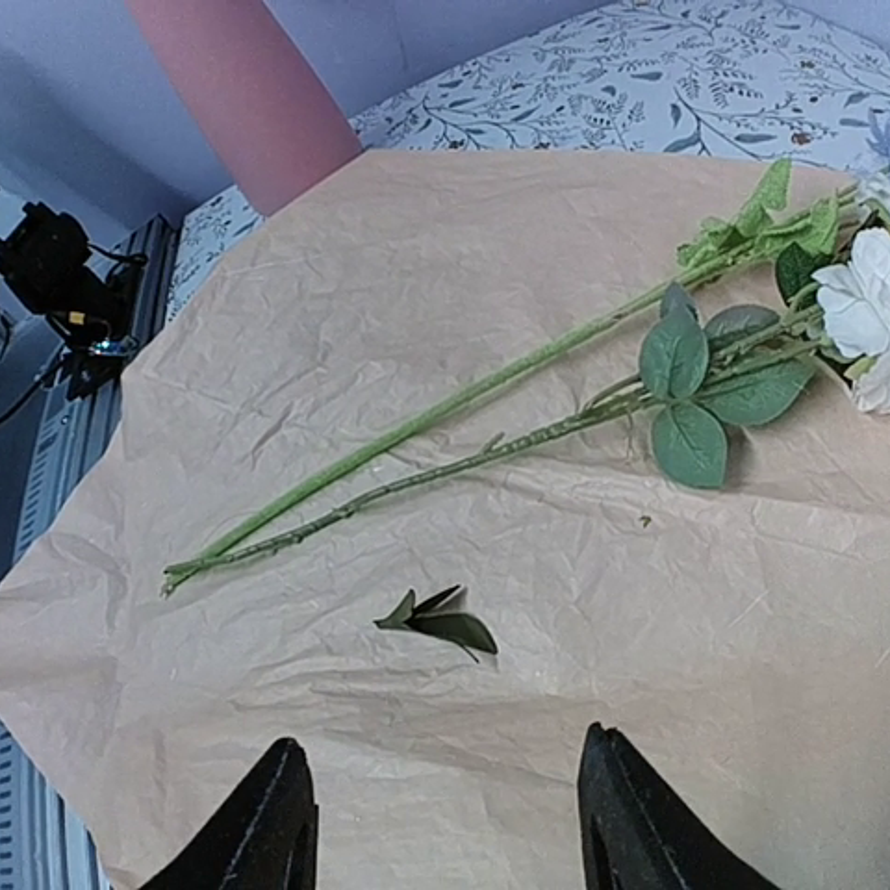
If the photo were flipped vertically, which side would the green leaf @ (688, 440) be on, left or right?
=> right
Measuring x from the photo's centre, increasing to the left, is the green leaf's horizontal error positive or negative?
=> negative
